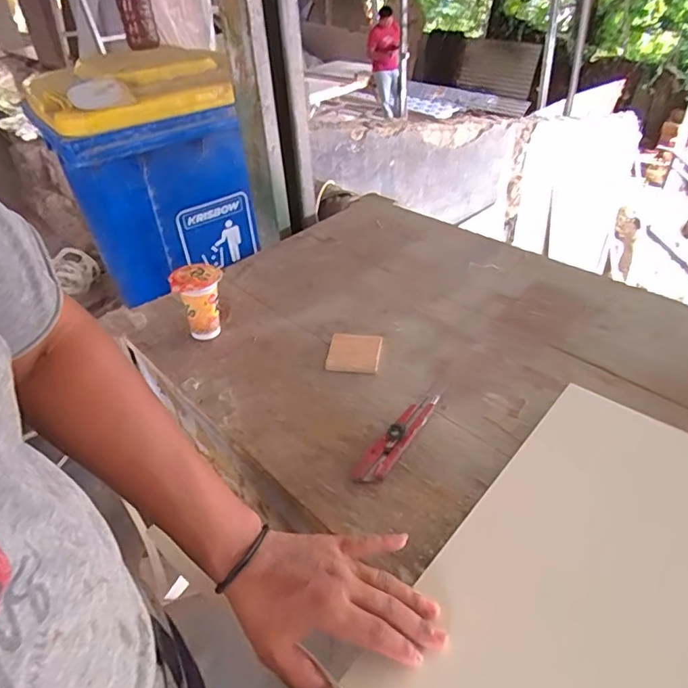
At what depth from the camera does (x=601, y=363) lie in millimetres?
680

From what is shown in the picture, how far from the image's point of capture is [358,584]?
39.4cm

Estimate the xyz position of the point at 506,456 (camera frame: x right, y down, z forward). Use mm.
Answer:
(177, 122, 571)

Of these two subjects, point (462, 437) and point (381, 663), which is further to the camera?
point (462, 437)

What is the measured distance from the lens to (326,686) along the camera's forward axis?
38.3 centimetres

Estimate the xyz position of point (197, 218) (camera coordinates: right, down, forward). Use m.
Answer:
(-0.369, -0.318, 1.302)

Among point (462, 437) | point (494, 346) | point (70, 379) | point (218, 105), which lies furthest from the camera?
point (218, 105)

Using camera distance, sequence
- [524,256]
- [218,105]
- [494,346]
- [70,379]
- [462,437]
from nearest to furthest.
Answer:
1. [70,379]
2. [462,437]
3. [494,346]
4. [524,256]
5. [218,105]

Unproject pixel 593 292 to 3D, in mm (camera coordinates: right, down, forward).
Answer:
(381, -79, 789)

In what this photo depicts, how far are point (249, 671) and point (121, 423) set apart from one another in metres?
1.00

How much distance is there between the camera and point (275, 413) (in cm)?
63.9

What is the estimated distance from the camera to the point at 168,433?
0.40 m

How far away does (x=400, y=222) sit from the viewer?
998 millimetres

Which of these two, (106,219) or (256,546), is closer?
(256,546)

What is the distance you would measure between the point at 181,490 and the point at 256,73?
2.377 feet

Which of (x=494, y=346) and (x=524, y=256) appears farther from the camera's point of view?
(x=524, y=256)

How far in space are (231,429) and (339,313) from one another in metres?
0.26

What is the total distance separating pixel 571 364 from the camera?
0.68 metres

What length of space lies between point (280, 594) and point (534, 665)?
9.81 inches

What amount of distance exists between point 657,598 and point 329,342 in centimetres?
46.7

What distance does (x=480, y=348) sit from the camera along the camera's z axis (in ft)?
2.33

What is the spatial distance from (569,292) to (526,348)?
0.519 feet

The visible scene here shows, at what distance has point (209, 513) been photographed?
392 millimetres
